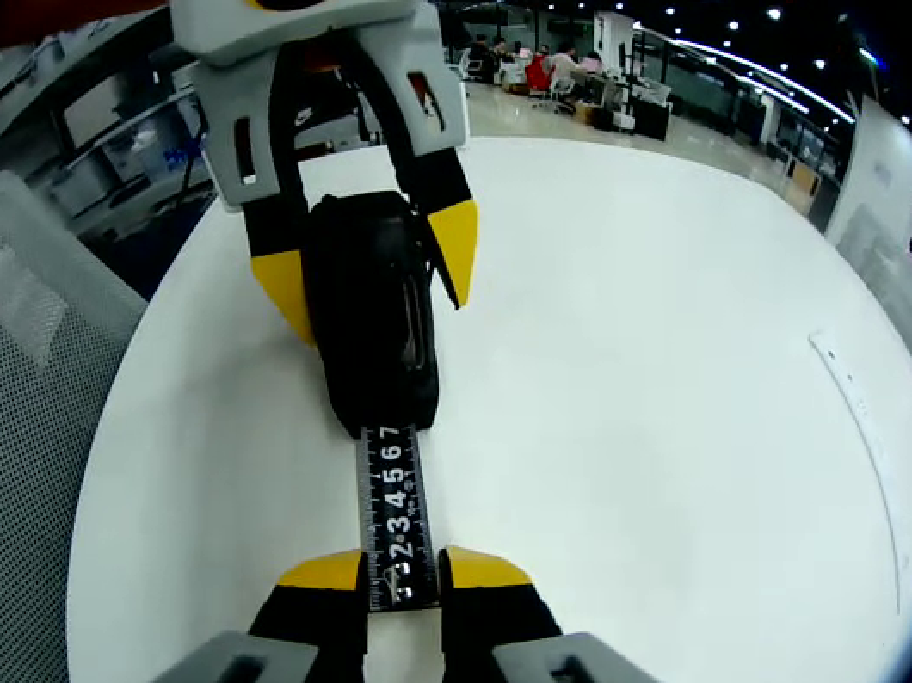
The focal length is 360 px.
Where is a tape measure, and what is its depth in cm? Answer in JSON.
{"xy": [398, 547], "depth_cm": 12.1}
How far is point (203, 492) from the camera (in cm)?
14.9
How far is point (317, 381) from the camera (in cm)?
18.5
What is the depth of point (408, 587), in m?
0.110
